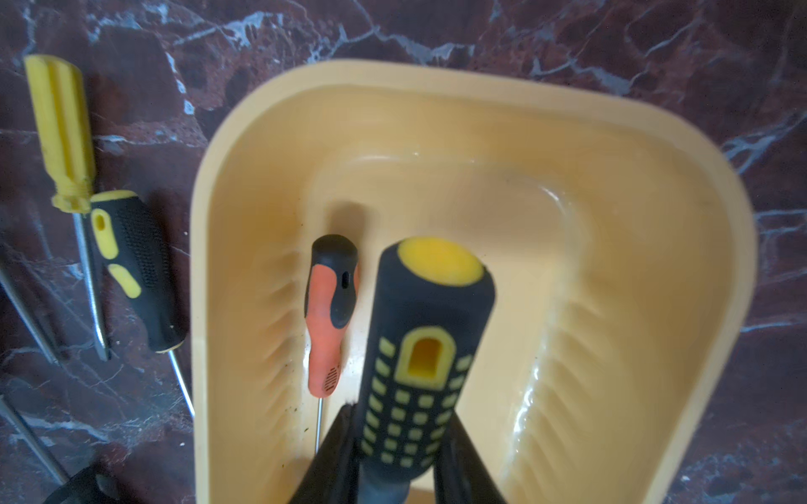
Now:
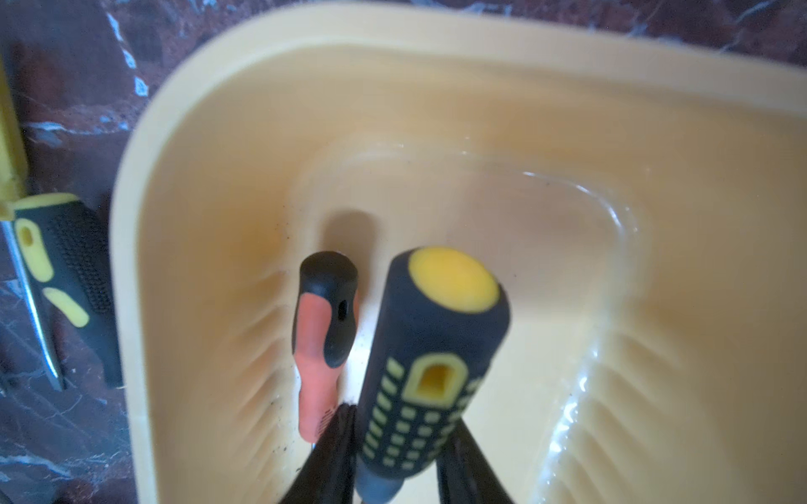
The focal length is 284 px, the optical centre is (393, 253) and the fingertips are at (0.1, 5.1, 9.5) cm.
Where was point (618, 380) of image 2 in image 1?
[573, 342]
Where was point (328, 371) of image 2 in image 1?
[334, 331]
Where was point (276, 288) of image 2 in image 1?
[291, 266]
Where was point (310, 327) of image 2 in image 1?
[319, 292]
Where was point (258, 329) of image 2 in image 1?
[276, 298]
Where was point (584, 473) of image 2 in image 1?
[548, 423]
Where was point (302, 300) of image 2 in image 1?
[314, 270]
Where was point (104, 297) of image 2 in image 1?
[153, 274]
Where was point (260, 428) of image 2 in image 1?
[274, 387]
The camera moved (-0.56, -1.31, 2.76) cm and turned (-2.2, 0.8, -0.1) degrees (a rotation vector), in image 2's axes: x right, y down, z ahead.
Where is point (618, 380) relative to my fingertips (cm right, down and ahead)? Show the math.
Match in image 1: (573, 342)
Lens distortion: small
Without the rotation = (573, 342) rotated by (2.2, -0.8, 0.1) degrees = (565, 330)
Disparity in x = 565 - 618 = -53 px
Pixels from centre = 565 - 393 = 172 px
Depth = (focal length * move right - pixels from centre * move ahead) / disparity = (284 * (-0.56) - 172 * 2.76) / (-53) = (-159.04 - 474.72) / (-53) = -633.76 / (-53) = 12.0 cm
Right of the camera: about 9.5 cm
Down from the camera: about 5.0 cm
From the fingertips = (right, down, depth) - fingertips = (9.5, 5.0, 12.0) - (0.1, 5.1, 9.5) = (9.4, -0.1, 2.5) cm
Would closing now pinch that exact spot? no
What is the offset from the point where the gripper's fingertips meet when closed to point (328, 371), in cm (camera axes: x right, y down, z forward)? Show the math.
Match in image 1: (334, 331)
Lens distortion: small
Without the rotation = (334, 331) rotated by (2.2, -0.8, 0.1) degrees = (330, 319)
Disparity in y = 319 - 371 = -52 px
Pixels from centre = 319 - 253 = 66 px
Depth = (focal length * move down - pixels from centre * move ahead) / disparity = (284 * (-1.31) - 66 * 2.76) / (-52) = (-372.04 - 182.16) / (-52) = -554.2 / (-52) = 10.7 cm
Right of the camera: about -2.4 cm
Down from the camera: about 4.1 cm
From the fingertips = (right, down, depth) - fingertips = (-2.4, 4.1, 10.7) - (0.1, 5.1, 9.5) = (-2.5, -1.0, 1.2) cm
Would closing now pinch that exact spot? maybe
